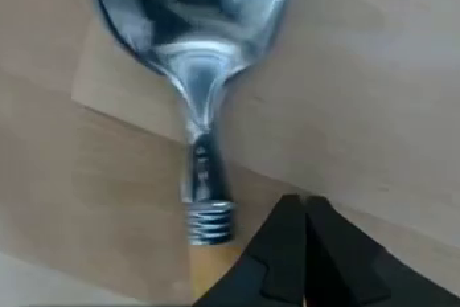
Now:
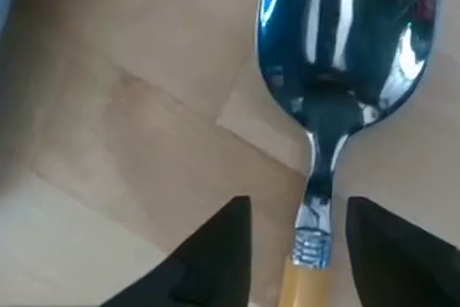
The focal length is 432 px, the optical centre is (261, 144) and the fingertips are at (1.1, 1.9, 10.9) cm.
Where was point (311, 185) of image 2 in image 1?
[192, 150]
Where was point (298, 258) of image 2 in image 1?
[200, 238]
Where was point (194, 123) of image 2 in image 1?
[47, 105]
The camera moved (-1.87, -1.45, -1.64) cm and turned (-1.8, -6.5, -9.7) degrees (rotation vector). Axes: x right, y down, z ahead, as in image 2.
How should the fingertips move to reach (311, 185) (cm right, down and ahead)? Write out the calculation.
Match in image 1: (192, 150)
Lens distortion: small
Without the rotation = (192, 150) rotated by (1.8, 6.5, 9.7) degrees = (242, 129)
Disparity in x = 242 - 311 = -69 px
Pixels from centre = 242 - 261 = -19 px
Depth = (focal length * move right - pixels from centre * move ahead) / disparity = (432 * (-1.87) - (-19) * (-1.64)) / (-69) = (-807.84 - 31.16) / (-69) = -839 / (-69) = 12.2 cm
Right of the camera = (x - centre x) * depth / focal length = (311 - 261) * 12.2 / 432 = 1.4 cm
Down from the camera = (y - centre y) * depth / focal length = (185 - 144) * 12.2 / 432 = 1.2 cm
Offset = (right, down, depth) - fingertips = (1.4, 1.2, 12.2) - (1.1, 1.9, 10.9) = (0.3, -0.7, 1.3) cm
Between the fingers? maybe
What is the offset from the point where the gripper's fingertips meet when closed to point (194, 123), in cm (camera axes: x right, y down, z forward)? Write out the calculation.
Match in image 1: (47, 105)
Lens distortion: small
Without the rotation = (47, 105) rotated by (1.8, 6.5, 9.7) degrees = (114, 63)
Disparity in x = 114 - 194 = -80 px
Pixels from centre = 114 - 261 = -147 px
Depth = (focal length * move right - pixels from centre * move ahead) / disparity = (432 * (-1.87) - (-147) * (-1.64)) / (-80) = (-807.84 - 241.08) / (-80) = -1048.92 / (-80) = 13.1 cm
Right of the camera = (x - centre x) * depth / focal length = (194 - 261) * 13.1 / 432 = -2.0 cm
Down from the camera = (y - centre y) * depth / focal length = (123 - 144) * 13.1 / 432 = -0.6 cm
Offset = (right, down, depth) - fingertips = (-2.0, -0.6, 13.1) - (1.1, 1.9, 10.9) = (-3.1, -2.5, 2.2) cm
Between the fingers? no
